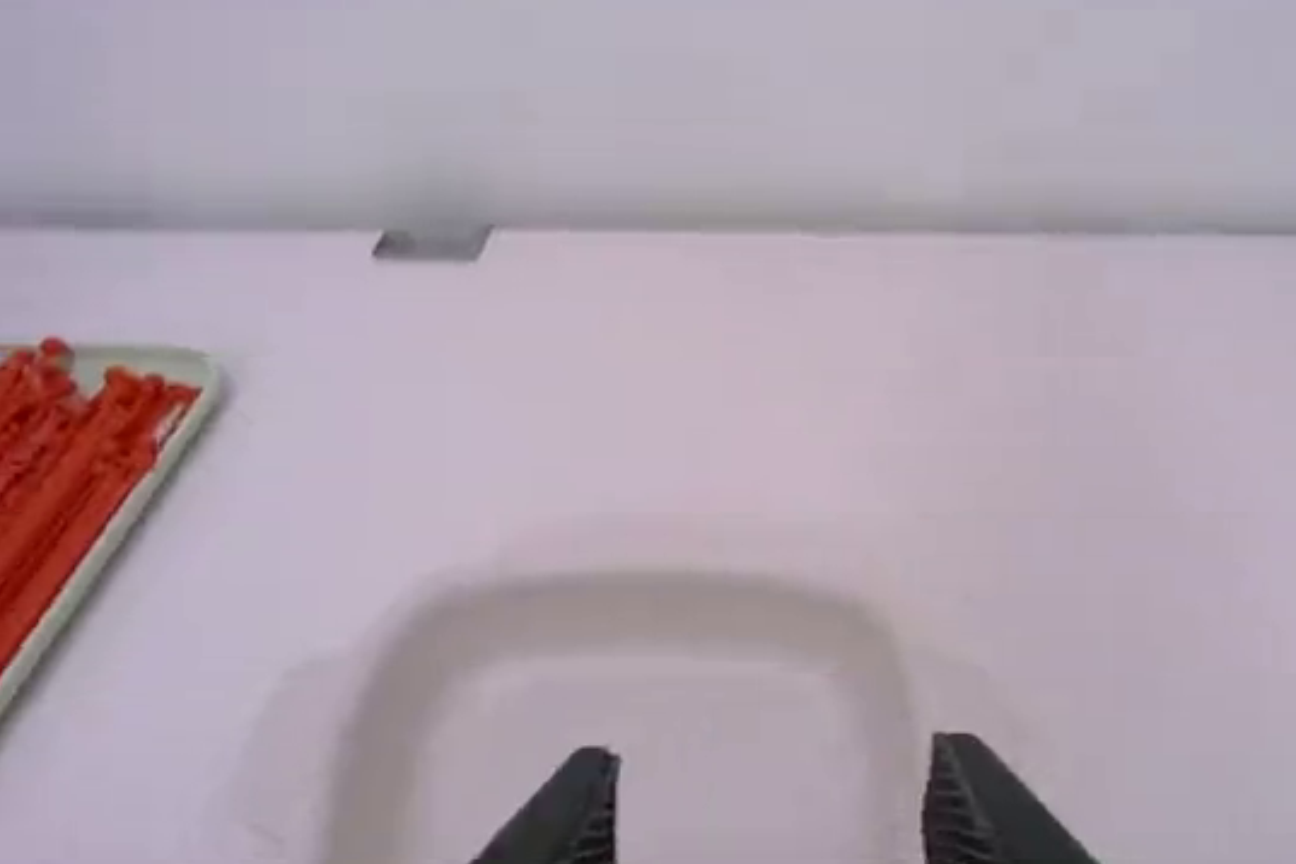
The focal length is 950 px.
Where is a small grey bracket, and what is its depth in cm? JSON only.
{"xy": [462, 242], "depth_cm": 56.6}
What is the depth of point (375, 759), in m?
0.310
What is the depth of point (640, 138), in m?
0.548
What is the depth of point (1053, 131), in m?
0.532
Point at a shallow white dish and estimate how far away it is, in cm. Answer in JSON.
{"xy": [751, 701], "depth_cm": 34.3}
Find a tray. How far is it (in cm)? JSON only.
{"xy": [177, 363], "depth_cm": 48.1}
